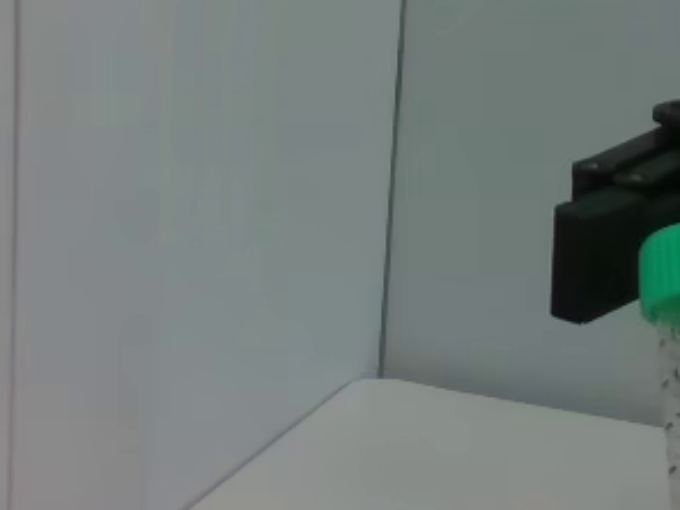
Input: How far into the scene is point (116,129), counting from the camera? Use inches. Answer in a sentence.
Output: Its depth is about 23.1 inches.
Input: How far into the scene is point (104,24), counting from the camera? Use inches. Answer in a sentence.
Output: Its depth is about 22.3 inches.
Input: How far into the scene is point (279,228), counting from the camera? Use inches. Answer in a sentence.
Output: Its depth is about 29.5 inches.
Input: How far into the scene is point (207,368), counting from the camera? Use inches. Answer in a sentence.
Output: Its depth is about 27.5 inches.
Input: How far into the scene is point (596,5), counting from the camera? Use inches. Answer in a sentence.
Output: Its depth is about 32.9 inches.
